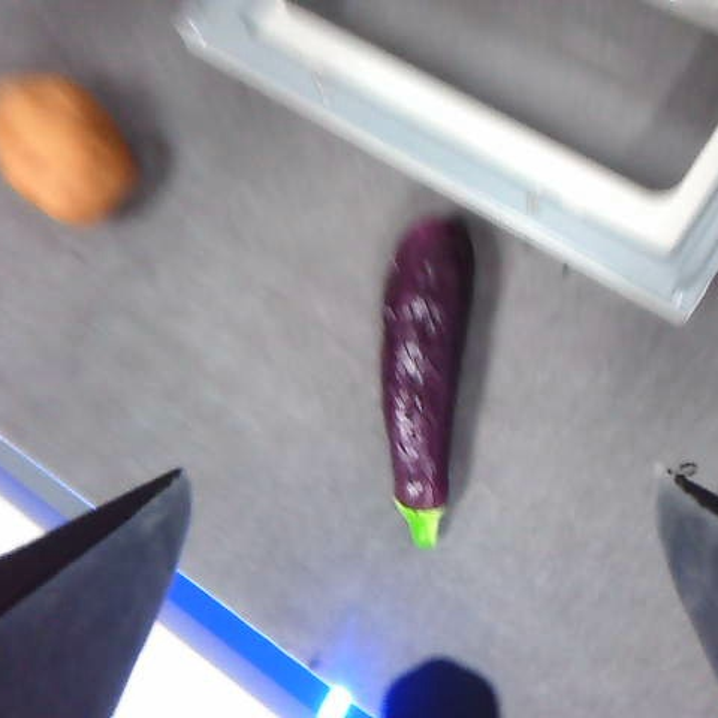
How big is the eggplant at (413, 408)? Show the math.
Actual size ~ 14.9 cm
Edges: (401, 514), (437, 217)
Apparent size = sqrt((437 - 401)**2 + (514 - 217)**2) = 299 px
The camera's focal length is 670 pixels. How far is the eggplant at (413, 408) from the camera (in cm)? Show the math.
Depth = focal length * actual size / apparent size = 670 * 14.9 / 299 = 33.4 cm
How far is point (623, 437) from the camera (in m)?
0.340
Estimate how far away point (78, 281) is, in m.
0.398
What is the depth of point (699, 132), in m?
0.339
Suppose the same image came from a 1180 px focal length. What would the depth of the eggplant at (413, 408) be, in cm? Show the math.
Depth = focal length * actual size / apparent size = 1180 * 14.9 / 299 = 58.8 cm
